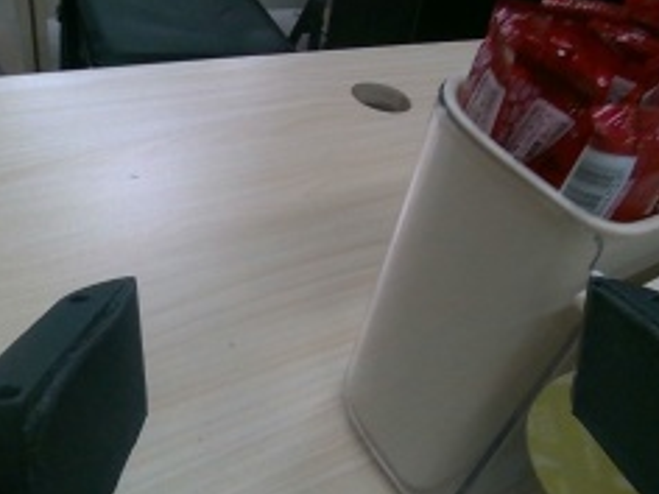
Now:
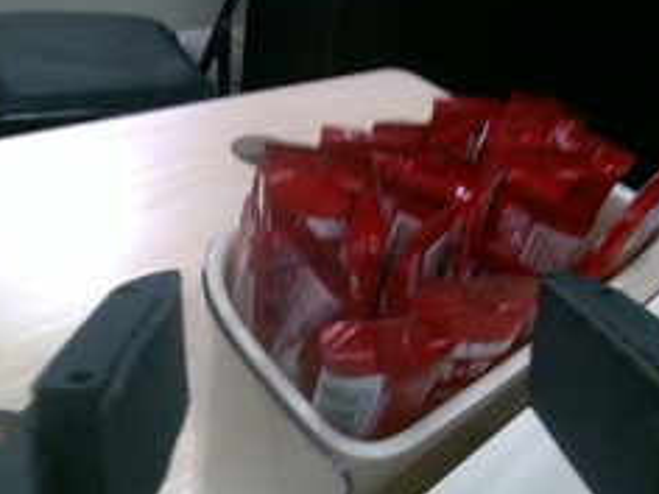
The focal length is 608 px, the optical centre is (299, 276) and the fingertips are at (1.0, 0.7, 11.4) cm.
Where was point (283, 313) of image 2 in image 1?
[510, 140]
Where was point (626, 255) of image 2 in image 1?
out of view
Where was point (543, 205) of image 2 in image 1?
out of view
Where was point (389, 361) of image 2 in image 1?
[644, 144]
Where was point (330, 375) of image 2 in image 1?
[594, 150]
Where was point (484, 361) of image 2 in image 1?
out of view
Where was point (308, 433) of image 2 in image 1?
[559, 209]
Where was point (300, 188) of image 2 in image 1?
[539, 28]
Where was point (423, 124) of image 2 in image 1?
[621, 5]
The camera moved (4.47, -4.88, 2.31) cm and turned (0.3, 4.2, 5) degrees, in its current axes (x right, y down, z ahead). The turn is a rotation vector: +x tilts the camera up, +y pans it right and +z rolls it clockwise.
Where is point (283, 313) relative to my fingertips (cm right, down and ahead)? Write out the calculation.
In image 1: (510, 140)
Lens distortion: small
With the camera's turn undone = (510, 140) rotated by (-0.3, -4.2, -5) degrees = (449, 131)
Parallax in y = 131 - 313 = -182 px
Pixels from centre = 131 - 276 = -145 px
Depth = (focal length * move down - pixels from centre * move ahead) / parallax = (608 * (-4.88) - (-145) * 2.31) / (-182) = (-2967.04 - (-334.95)) / (-182) = -2632.09 / (-182) = 14.5 cm
Right of the camera = (x - centre x) * depth / focal length = (283 - 299) * 14.5 / 608 = -0.4 cm
Down from the camera = (y - centre y) * depth / focal length = (313 - 276) * 14.5 / 608 = 0.9 cm
From the fingertips = (right, down, depth) - fingertips = (-0.4, 0.9, 14.5) - (1.0, 0.7, 11.4) = (-1.4, 0.2, 3.1) cm
Would closing now pinch that exact spot? no
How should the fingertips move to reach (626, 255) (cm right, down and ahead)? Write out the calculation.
In image 1: out of view, so can't triangulate
Depth: about 17.5 cm
Right of the camera = (x - centre x) * depth / focal length = (626 - 299) * 17.5 / 608 = 9.4 cm
Down from the camera = (y - centre y) * depth / focal length = (255 - 276) * 17.5 / 608 = -0.6 cm
From the fingertips = (right, down, depth) - fingertips = (9.4, -0.6, 17.5) - (1.0, 0.7, 11.4) = (8.4, -1.3, 6.1) cm
Would closing now pinch that exact spot? no
